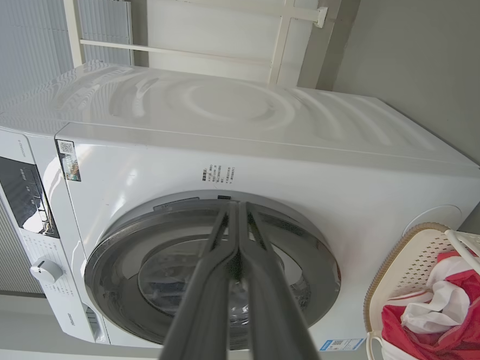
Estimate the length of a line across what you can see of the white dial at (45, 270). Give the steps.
Real size ≈ 5.7 cm
Opposite edges: (36, 261), (55, 280)
Apparent size = √((55 - 36)² + (280 - 261)²) = 27 px
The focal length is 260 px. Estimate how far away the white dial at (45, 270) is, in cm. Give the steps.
Distance from the camera = focal length × real size / apparent size = 260 × 5.7 / 27 = 54.9 cm
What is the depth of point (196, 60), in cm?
121.7
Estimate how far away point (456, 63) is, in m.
0.516
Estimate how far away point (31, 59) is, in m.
1.164
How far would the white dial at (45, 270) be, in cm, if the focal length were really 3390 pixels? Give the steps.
Distance from the camera = focal length × real size / apparent size = 3390 × 5.7 / 27 = 715.7 cm
